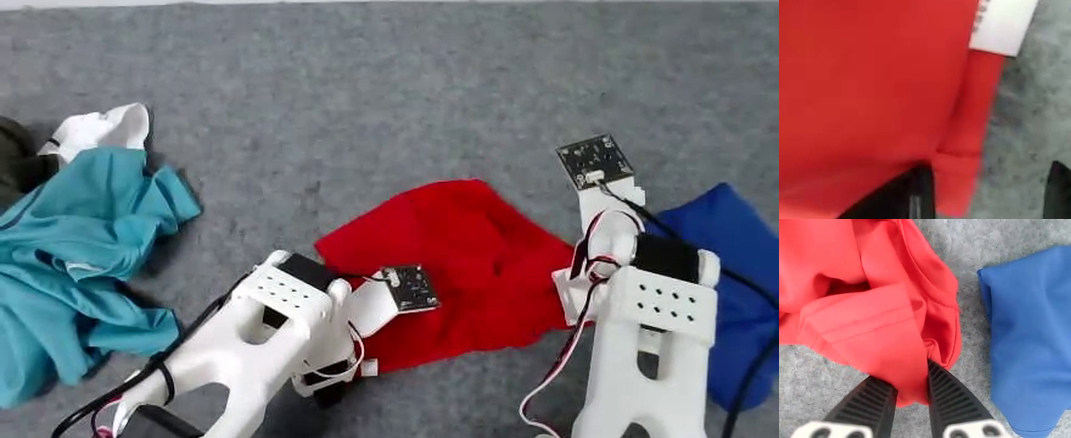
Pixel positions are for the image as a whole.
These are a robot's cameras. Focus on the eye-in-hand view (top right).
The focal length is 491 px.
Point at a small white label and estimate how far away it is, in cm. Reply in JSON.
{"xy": [1003, 16], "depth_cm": 10.7}
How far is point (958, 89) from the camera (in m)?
0.12
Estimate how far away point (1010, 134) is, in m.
0.12
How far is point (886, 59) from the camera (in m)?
0.11
